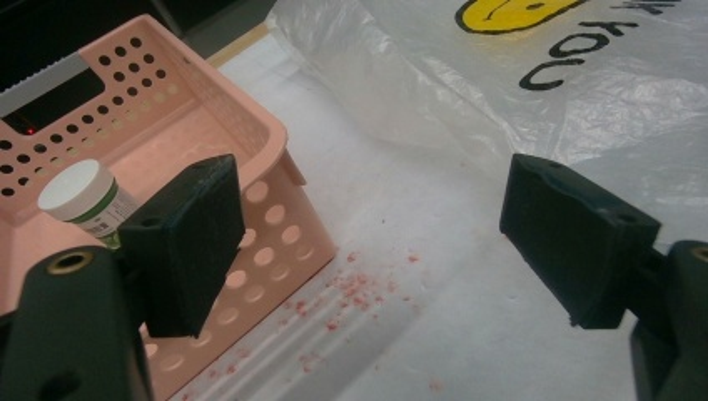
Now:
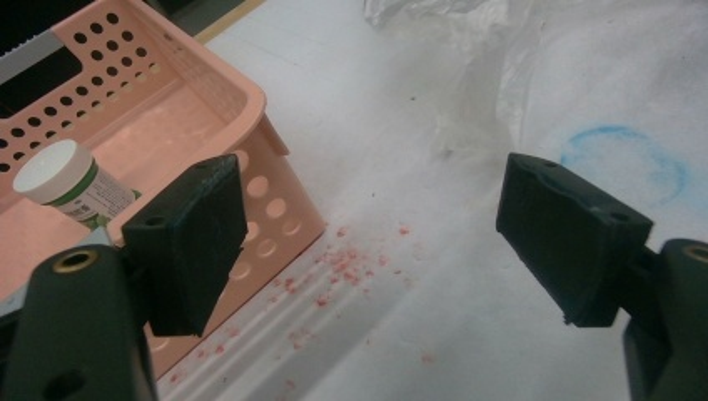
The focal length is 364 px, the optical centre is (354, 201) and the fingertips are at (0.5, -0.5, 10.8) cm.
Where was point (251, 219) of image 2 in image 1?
[267, 245]
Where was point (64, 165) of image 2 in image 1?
[88, 184]
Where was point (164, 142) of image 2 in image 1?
[179, 160]
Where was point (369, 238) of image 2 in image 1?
[379, 264]
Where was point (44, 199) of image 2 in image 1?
[67, 217]
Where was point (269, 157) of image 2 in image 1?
[287, 187]
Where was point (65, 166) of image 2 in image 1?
[89, 185]
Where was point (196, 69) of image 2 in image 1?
[210, 91]
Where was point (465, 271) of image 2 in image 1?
[472, 300]
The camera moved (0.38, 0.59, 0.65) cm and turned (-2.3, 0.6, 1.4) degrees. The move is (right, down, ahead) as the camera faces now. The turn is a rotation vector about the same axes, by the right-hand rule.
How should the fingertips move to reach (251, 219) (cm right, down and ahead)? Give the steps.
In image 1: (267, 245)
Lens distortion: small
Corrected for the turn = (267, 245) rotated by (2.3, -0.6, -1.4) degrees = (264, 232)
Parallax in x = 264 - 251 = 13 px
Pixels from centre = 264 - 354 = -90 px
Depth = (focal length * move right - pixels from centre * move ahead) / parallax = (364 * 0.38 - (-90) * 0.65) / 13 = (138.32 - (-58.5)) / 13 = 196.82 / 13 = 15.1 cm
Right of the camera = (x - centre x) * depth / focal length = (251 - 354) * 15.1 / 364 = -4.3 cm
Down from the camera = (y - centre y) * depth / focal length = (219 - 201) * 15.1 / 364 = 0.7 cm
Offset = (right, down, depth) - fingertips = (-4.3, 0.7, 15.1) - (0.5, -0.5, 10.8) = (-4.8, 1.2, 4.3) cm
Is that point where the fingertips would close? no
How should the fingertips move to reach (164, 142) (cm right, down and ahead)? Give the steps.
In image 1: (179, 160)
Lens distortion: small
Corrected for the turn = (179, 160) rotated by (2.3, -0.6, -1.4) degrees = (172, 149)
Parallax in x = 172 - 164 = 8 px, too small to triangulate
Estimated depth ≈ 28.8 cm
Right of the camera ≈ -15.2 cm
Down from the camera ≈ -4.7 cm
Offset = (right, down, depth) - fingertips = (-15.2, -4.7, 28.8) - (0.5, -0.5, 10.8) = (-15.7, -4.2, 18.0) cm
Is that point where the fingertips would close? no
